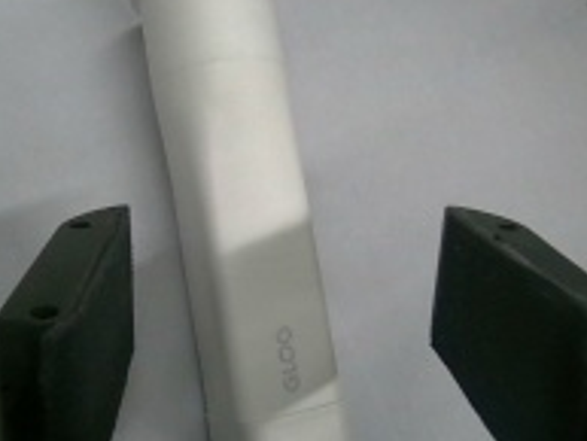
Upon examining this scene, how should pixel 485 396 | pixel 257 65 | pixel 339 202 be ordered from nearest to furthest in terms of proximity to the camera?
pixel 485 396 → pixel 257 65 → pixel 339 202

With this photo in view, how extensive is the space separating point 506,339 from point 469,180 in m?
0.081

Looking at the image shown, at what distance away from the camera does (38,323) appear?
6.9 centimetres

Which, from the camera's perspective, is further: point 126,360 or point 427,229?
point 427,229

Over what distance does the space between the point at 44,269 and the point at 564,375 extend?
6.3cm

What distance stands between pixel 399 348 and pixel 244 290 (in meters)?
0.051

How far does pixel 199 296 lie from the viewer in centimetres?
11.4

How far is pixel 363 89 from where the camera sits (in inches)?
6.03

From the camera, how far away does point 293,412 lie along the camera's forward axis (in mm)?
107

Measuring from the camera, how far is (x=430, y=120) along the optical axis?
16.2 cm

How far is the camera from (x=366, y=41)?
6.15 inches

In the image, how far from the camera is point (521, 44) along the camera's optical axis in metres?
0.182

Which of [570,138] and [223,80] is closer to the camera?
[223,80]

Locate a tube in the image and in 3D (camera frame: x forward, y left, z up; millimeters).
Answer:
(250, 253), at (108, 7, -6)

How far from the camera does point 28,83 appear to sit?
4.58 inches

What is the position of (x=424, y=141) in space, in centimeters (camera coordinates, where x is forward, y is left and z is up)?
(15.9, -3.0, 1.8)

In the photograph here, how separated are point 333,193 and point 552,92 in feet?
0.258

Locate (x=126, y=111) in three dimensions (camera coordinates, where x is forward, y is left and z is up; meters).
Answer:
(0.124, 0.032, 0.021)
